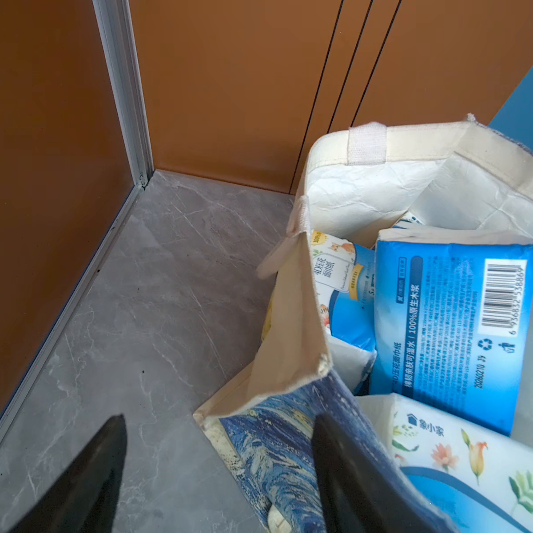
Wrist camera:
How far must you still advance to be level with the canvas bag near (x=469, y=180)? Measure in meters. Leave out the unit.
0.227
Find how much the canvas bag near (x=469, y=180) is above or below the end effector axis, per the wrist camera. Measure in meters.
up by 0.024
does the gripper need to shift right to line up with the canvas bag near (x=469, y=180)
Yes
